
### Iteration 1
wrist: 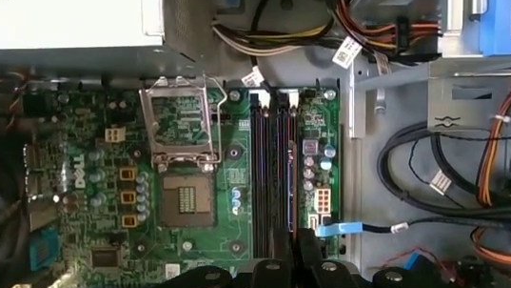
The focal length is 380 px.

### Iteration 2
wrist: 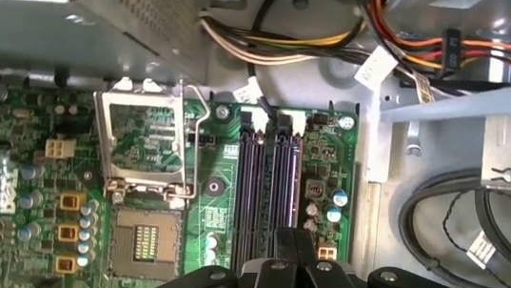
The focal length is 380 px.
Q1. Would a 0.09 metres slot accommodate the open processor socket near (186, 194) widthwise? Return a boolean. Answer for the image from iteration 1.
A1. true

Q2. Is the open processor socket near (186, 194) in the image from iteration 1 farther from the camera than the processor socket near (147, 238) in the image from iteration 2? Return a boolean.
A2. true

